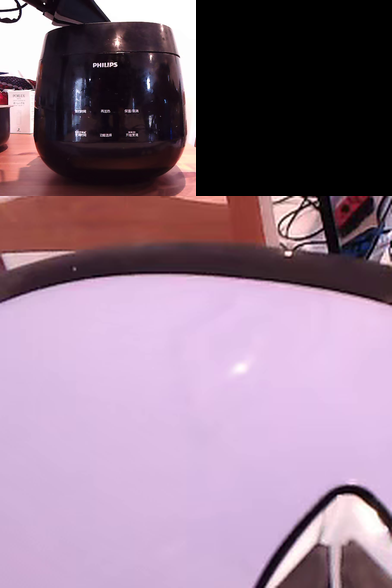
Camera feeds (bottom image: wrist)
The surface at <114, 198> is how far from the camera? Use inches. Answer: 27.4 inches
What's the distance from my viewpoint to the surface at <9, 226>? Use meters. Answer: 0.761 meters
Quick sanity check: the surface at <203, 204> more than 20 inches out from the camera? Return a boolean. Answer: true
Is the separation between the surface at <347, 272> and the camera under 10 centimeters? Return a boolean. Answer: false
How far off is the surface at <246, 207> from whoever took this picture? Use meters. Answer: 0.655 meters
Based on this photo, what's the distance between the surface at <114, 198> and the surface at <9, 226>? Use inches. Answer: 4.8 inches
